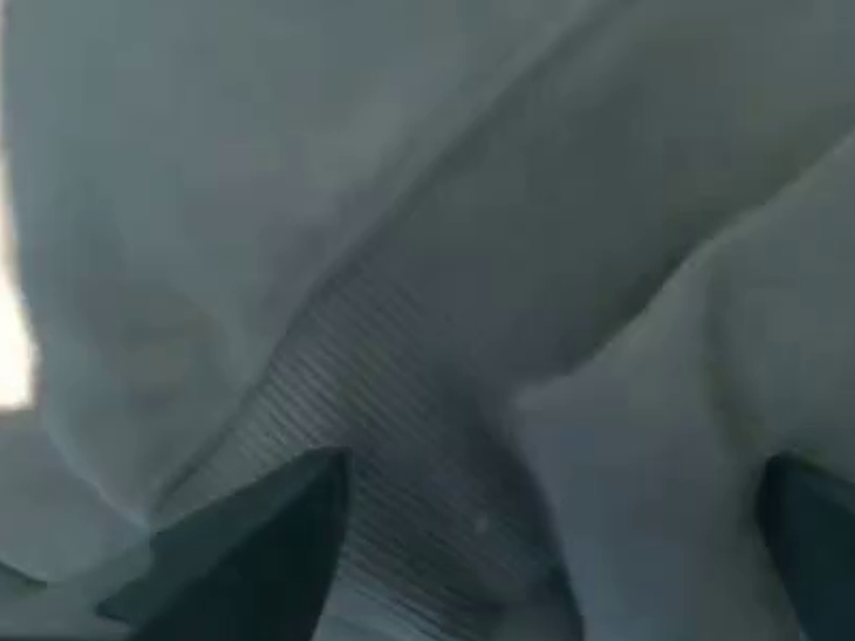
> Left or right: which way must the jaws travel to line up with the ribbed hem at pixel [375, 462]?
left
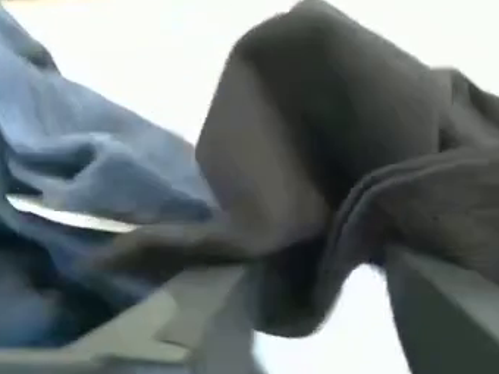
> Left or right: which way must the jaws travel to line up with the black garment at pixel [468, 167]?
right
